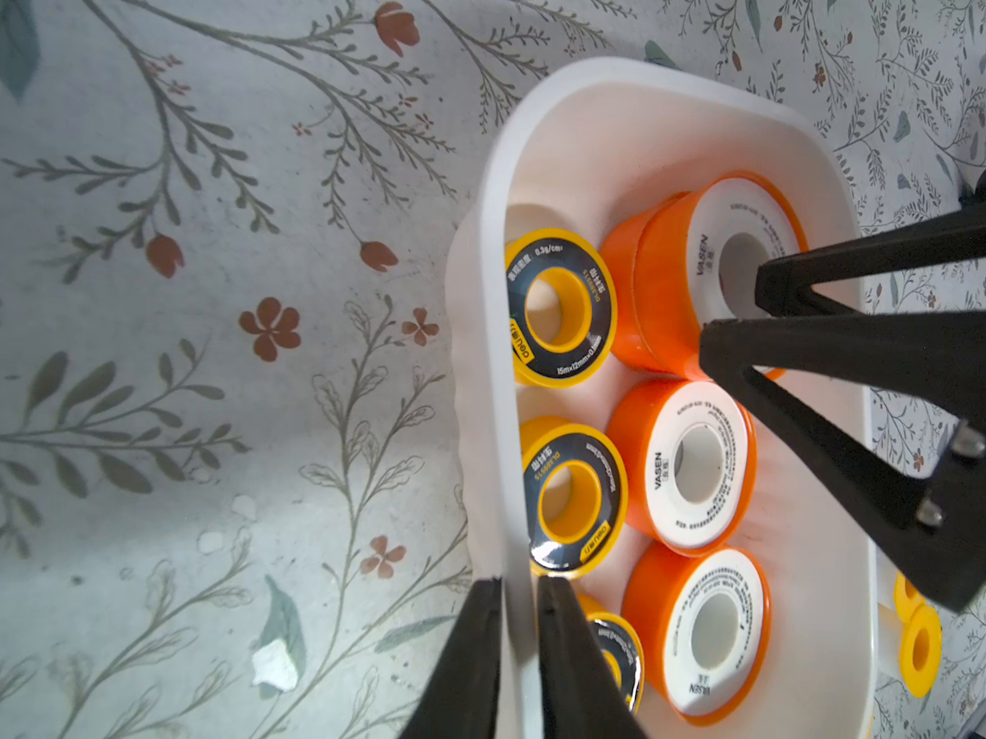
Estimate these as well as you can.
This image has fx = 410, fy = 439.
gripper to the orange roll near (697,606): go left or go right?
[A] right [B] left
=> A
which direction should the robot hand go, and how much, to face the shallow white plastic storage tub near (623,132) straight on
[A] 30mm to the right / 91mm up [B] 30mm to the left / 91mm up [C] 30mm to the right / 91mm down [D] 30mm to the left / 91mm down
=> A
how far in front of the tool tip is the shallow white plastic storage tub near (623,132), along the approach
[A] 21mm [B] 57mm [C] 35mm [D] 92mm
=> D
What's the depth of the orange roll near (697,606) in this frame?
[A] 309mm [B] 171mm
=> B
